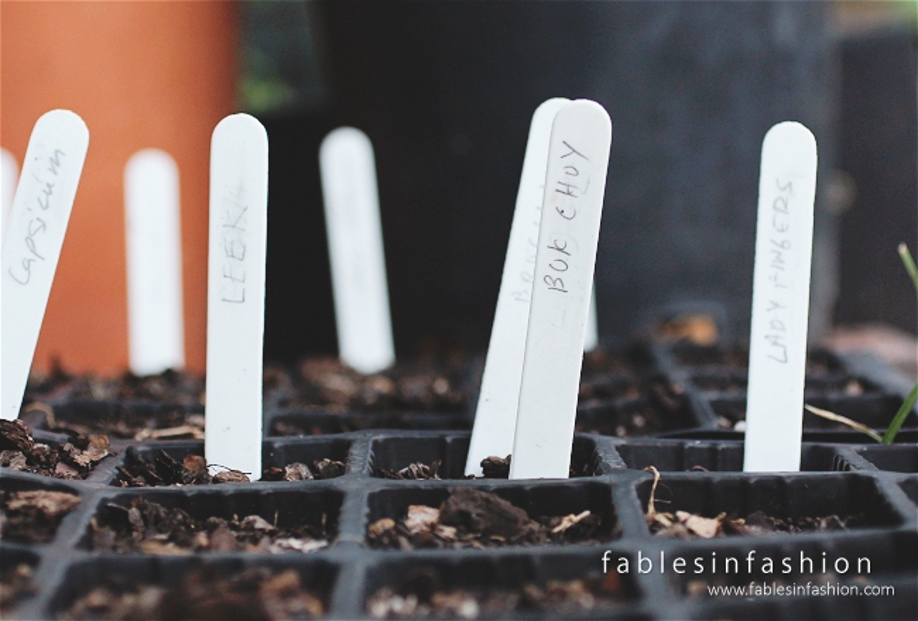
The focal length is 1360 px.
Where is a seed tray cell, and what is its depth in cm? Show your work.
Position in the image: (784, 498)
Endpoints: (637, 490), (911, 507)
Size in the image = sqrt((911 - 637)**2 + (507 - 490)**2) = 275 px
Actual size ~ 4.9 cm
Depth = focal length * actual size / size in the image = 1360 * 4.9 / 275 = 24.2 cm
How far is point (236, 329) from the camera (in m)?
0.249
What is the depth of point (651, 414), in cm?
31.6
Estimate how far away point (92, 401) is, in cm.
31.0
